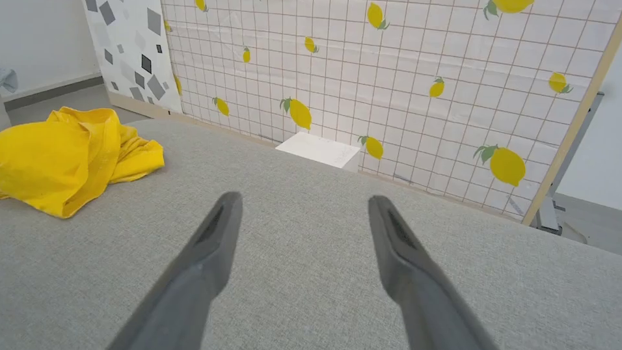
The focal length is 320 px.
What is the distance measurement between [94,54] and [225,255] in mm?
2265

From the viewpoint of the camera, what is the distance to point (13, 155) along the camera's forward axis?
31.8cm

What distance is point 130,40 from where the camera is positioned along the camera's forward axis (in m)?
1.28

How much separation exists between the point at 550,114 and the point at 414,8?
0.38 m

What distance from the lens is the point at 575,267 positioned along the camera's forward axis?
12.25 inches

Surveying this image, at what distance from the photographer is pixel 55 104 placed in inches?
63.75

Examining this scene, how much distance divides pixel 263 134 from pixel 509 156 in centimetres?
75.0

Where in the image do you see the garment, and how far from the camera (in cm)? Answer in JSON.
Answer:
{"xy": [56, 162], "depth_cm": 34.1}

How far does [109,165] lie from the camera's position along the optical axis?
370 millimetres

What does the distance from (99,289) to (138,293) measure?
0.04m

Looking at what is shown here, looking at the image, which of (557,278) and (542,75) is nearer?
(557,278)

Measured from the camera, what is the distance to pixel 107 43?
53.75 inches

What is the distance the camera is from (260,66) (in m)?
1.03

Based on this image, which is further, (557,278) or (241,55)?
(241,55)

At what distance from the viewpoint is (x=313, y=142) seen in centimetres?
101.0

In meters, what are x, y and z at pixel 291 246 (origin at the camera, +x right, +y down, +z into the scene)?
(-0.019, 0.069, 0.307)

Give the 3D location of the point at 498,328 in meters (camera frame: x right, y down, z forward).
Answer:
(0.140, 0.115, 0.246)

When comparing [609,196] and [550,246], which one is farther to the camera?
[609,196]
